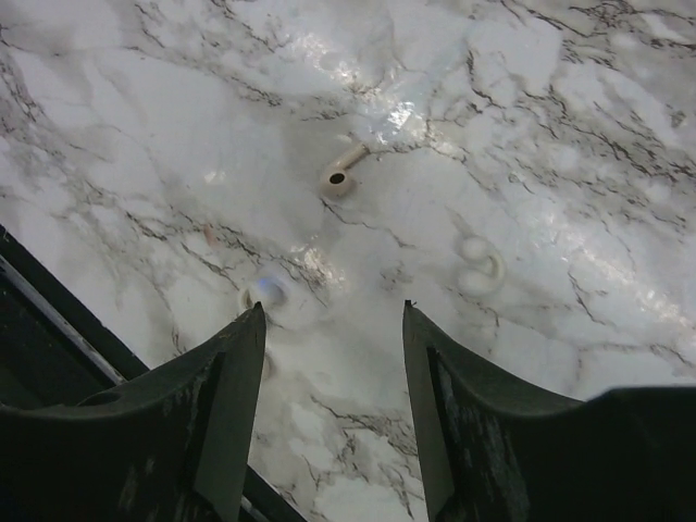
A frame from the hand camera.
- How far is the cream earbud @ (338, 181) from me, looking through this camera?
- 208 mm
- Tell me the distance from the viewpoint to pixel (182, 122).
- 235 mm
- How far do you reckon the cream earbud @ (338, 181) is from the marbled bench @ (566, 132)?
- 106 mm
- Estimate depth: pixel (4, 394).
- 284 mm
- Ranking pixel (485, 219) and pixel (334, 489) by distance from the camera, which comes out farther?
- pixel (334, 489)
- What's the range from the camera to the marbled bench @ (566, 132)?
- 192 mm
